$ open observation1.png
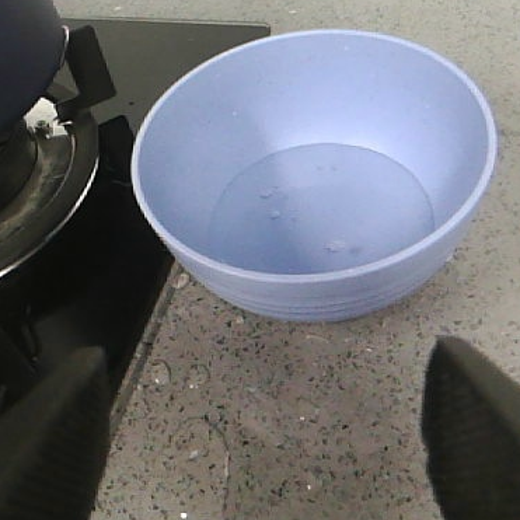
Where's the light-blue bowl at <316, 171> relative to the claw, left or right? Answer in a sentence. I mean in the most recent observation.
With the gripper as reference, the light-blue bowl at <316, 171> sits to the right.
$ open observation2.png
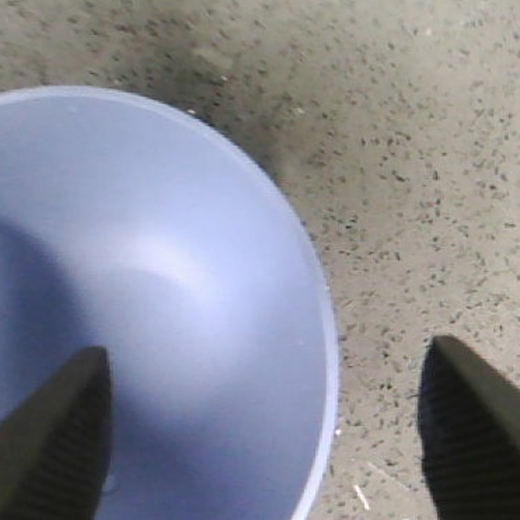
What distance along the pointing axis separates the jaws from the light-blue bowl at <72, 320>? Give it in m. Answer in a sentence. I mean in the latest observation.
The light-blue bowl at <72, 320> lies ahead of the gripper tips, along the gripper axis, by 0.116 metres.
